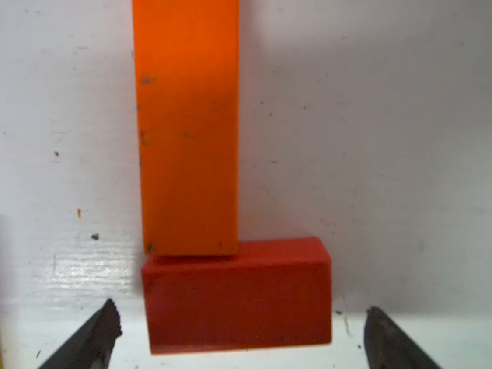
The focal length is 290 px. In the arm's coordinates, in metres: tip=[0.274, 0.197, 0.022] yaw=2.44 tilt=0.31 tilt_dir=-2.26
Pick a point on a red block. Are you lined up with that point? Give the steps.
Red block: at (236, 296)
Going straight down, the gripper lands at: (234, 324)
Error right in the image ≈ 0.001 m
Error up in the image ≈ 0.010 m
Image right, in the arm's axes = (cos(yaw), sin(yaw)) = (cos(2.44), sin(2.44)) = (-0.764, 0.645)
Image up, in the arm's axes = (-sin(yaw), cos(yaw)) = (-0.645, -0.764)
Move = error right · image right + error up · image up = 0.001 · (-0.764, 0.645) + 0.010 · (-0.645, -0.764) = (-0.007, -0.007) m
New position = tip + move = (0.274, 0.197) + (-0.007, -0.007) = (0.267, 0.190) m
Length of the move = √((-0.007)² + (-0.007)²) = 0.010 m
Lined up (within 0.02 m)? 0.010 < 0.02, so yes
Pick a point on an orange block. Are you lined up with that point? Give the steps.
Orange block: at (186, 77)
Going straight down, the gripper lands at: (234, 324)
Error right in the image ≈ -0.014 m
Error up in the image ≈ 0.072 m
Image right, in the arm's axes = (cos(yaw), sin(yaw)) = (cos(2.44), sin(2.44)) = (-0.764, 0.645)
Image up, in the arm's axes = (-sin(yaw), cos(yaw)) = (-0.645, -0.764)
Move = error right · image right + error up · image up = -0.014 · (-0.764, 0.645) + 0.072 · (-0.645, -0.764) = (-0.036, -0.064) m
New position = tip + move = (0.274, 0.197) + (-0.036, -0.064) = (0.238, 0.133) m
Length of the move = √((-0.036)² + (-0.064)²) = 0.073 m
Lined up (within 0.02 m)? 0.073 ≥ 0.02, so no
